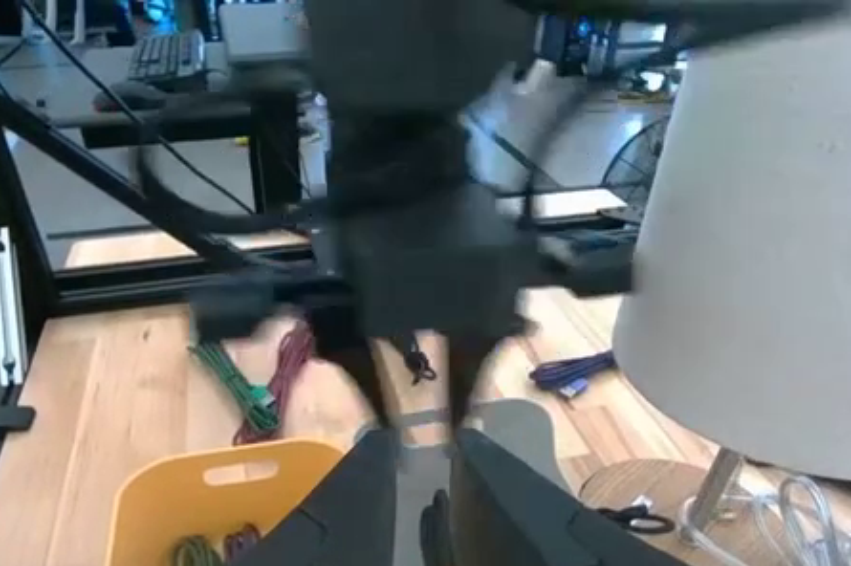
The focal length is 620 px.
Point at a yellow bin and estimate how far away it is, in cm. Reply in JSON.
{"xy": [205, 494], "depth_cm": 40.9}
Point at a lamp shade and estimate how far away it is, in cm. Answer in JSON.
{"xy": [800, 327], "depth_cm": 22.9}
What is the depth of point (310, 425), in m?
0.530
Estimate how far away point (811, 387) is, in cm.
23.6
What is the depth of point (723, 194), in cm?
23.4
